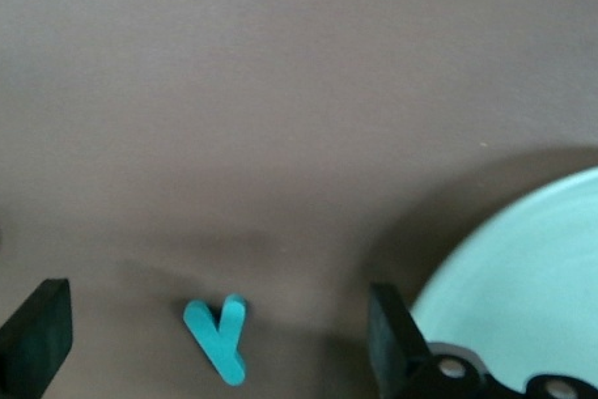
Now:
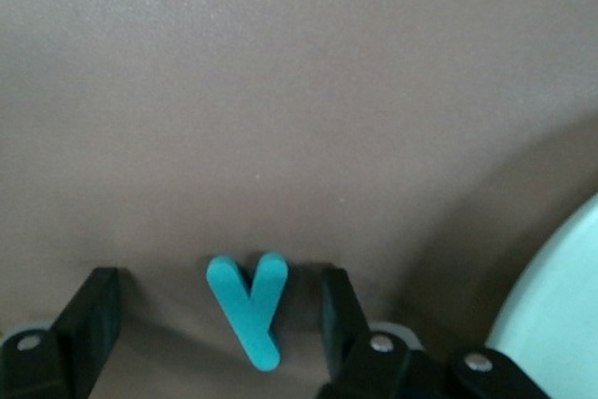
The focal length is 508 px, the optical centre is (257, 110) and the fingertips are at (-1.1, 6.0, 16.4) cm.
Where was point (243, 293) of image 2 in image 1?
[213, 327]
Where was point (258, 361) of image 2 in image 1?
[228, 378]
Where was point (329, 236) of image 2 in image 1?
[274, 283]
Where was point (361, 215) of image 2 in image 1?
[299, 264]
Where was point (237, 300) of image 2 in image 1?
[208, 334]
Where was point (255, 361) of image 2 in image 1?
[226, 378]
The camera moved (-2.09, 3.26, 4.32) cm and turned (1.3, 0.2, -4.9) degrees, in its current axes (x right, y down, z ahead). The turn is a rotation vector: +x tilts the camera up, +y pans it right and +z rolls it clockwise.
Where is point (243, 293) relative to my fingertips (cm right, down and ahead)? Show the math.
In image 1: (213, 327)
Lens distortion: small
Corrected for the turn = (213, 327) rotated by (-1.3, -0.2, 4.9) degrees = (192, 336)
Disparity in x = 192 − 243 = -51 px
Pixels from centre = 192 − 257 = -65 px
Depth = (focal length × move right − pixels from centre × move ahead) / disparity = (508 × (-2.09) − (-65) × 4.32) / (-51) = (-1061.72 − (-280.8)) / (-51) = -780.92 / (-51) = 15.3 cm
Right of the camera = (x − centre x) × depth / focal length = (243 − 257) × 15.3 / 508 = -0.4 cm
Down from the camera = (y − centre y) × depth / focal length = (293 − 110) × 15.3 / 508 = 5.5 cm
From the fingertips = (right, down, depth) − fingertips = (-0.4, 5.5, 15.3) − (-1.1, 6.0, 16.4) = (0.7, -0.5, -1.1) cm
Would closing now pinch that exact spot? yes
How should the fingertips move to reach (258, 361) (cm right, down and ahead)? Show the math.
In image 1: (228, 378)
Lens distortion: small
Corrected for the turn = (228, 378) rotated by (-1.3, -0.2, 4.9) degrees = (202, 389)
Disparity in x = 202 − 258 = -56 px
Pixels from centre = 202 − 257 = -55 px
Depth = (focal length × move right − pixels from centre × move ahead) / disparity = (508 × (-2.09) − (-55) × 4.32) / (-56) = (-1061.72 − (-237.6)) / (-56) = -824.12 / (-56) = 14.7 cm
Right of the camera = (x − centre x) × depth / focal length = (258 − 257) × 14.7 / 508 = 0.0 cm
Down from the camera = (y − centre y) × depth / focal length = (361 − 110) × 14.7 / 508 = 7.3 cm
From the fingertips = (right, down, depth) − fingertips = (0.0, 7.3, 14.7) − (-1.1, 6.0, 16.4) = (1.1, 1.3, -1.7) cm
Would closing now pinch that exact spot? maybe
